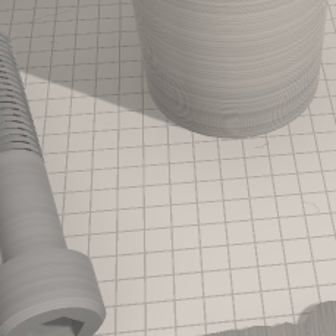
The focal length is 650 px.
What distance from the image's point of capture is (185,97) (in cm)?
24.1

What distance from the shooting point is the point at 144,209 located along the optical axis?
235 mm

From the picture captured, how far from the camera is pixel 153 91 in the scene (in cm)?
26.0

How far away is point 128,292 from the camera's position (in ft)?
0.707
